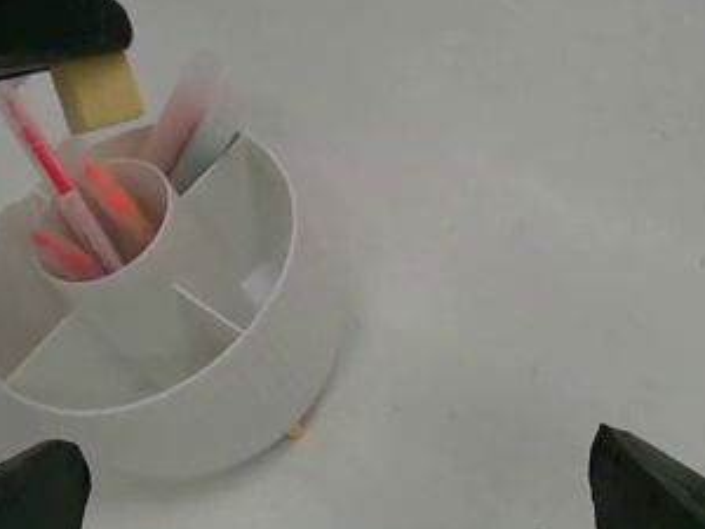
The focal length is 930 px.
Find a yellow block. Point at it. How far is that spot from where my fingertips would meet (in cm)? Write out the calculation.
Where the fingertips would meet: at (335, 456), depth ≈ 14.9 cm
Yellow block: at (95, 88), depth ≈ 27.7 cm
Ahead = object depth - fingertip depth = 27.7 - 14.9 = 12.8 cm
Right of the fingertips ≈ -7.6 cm
Down from the fingertips ≈ -9.3 cm
Distance = √(ahead² + right² + down²) = √(12.8² + (-7.6)² + (-9.3)²) = 17.6 cm
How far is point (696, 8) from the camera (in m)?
0.498
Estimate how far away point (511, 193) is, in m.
0.467
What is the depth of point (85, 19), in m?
0.266
